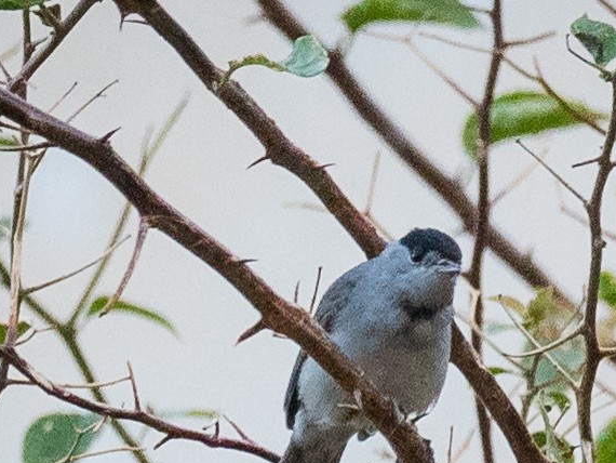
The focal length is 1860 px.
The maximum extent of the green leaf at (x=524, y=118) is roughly 2.0 inches.
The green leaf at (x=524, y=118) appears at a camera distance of 26.0 inches.
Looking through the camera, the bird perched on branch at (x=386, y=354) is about 26.5 inches away.
